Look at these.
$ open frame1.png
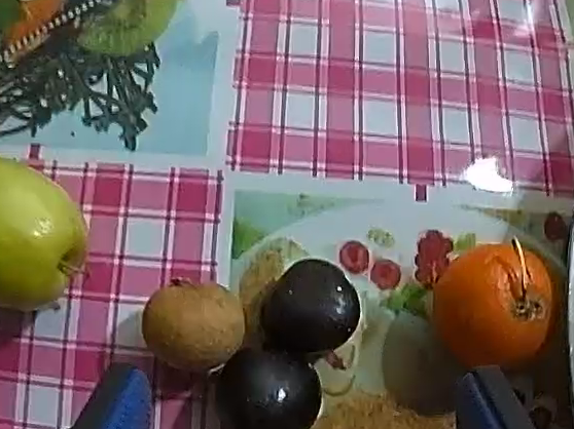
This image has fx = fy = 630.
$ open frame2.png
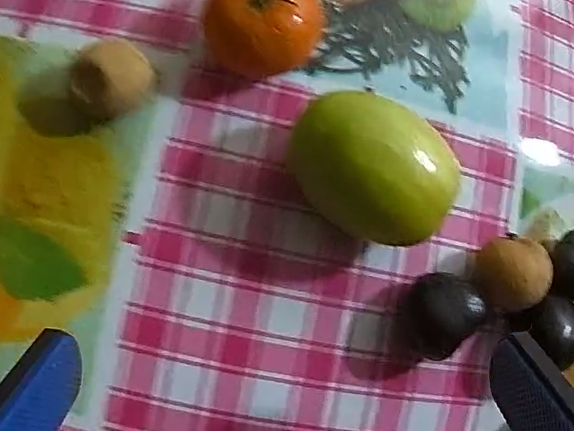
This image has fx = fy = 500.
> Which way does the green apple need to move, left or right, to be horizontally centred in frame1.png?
Right
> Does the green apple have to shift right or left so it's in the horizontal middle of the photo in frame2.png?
Left
